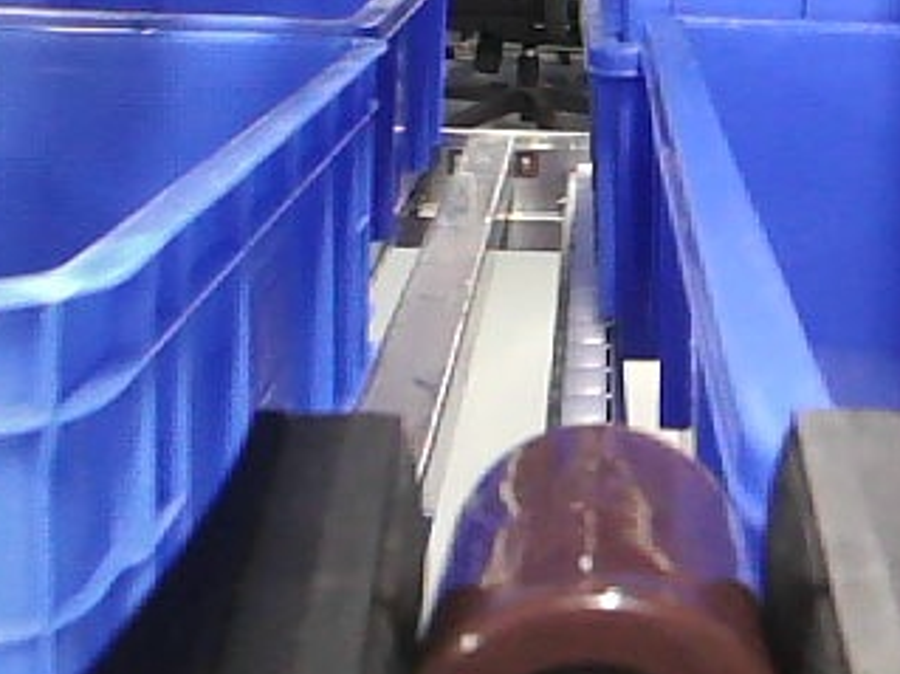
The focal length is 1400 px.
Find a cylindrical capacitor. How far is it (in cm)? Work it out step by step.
Location: (593, 669)
Edges: (427, 638), (760, 638)
Size in pixels = 760 − 427 = 333 px
Actual size ≈ 2.3 cm
Distance = focal length × actual size ÷ size in pixels = 1400 × 2.3 ÷ 333 = 9.7 cm
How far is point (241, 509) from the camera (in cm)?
9.9
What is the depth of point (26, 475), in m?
0.290
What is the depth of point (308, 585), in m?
0.090
